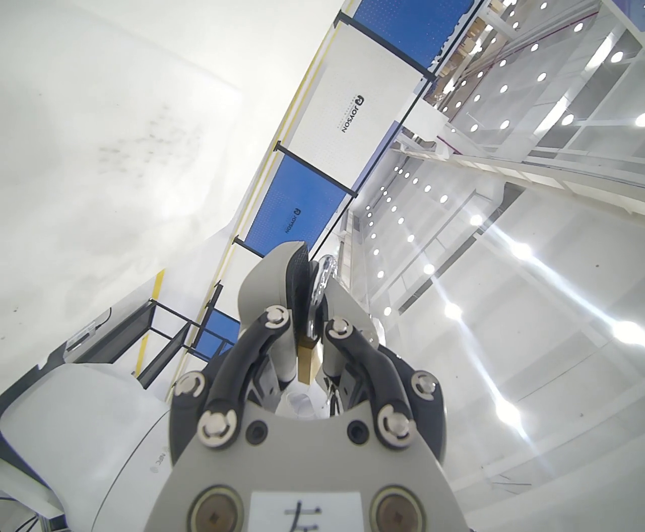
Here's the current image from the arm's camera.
### What is the distance between the camera and the point at (409, 203)?
1043 cm

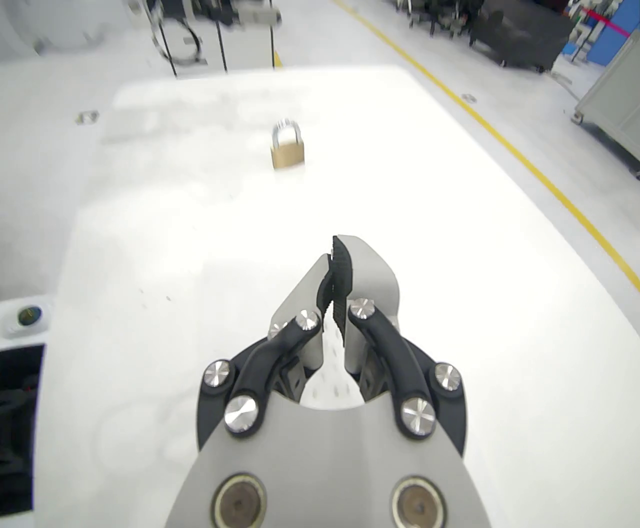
### What is the distance between the camera and the padlock at pixel (286, 149)?
32 cm

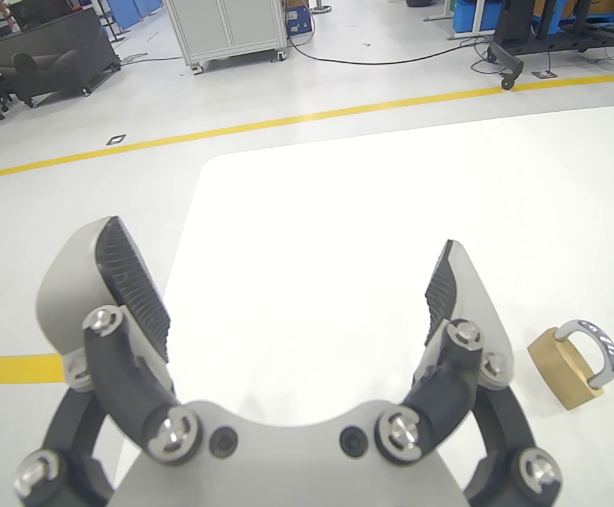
### What is the distance between the camera and the brass padlock at pixel (566, 363)?
20 cm

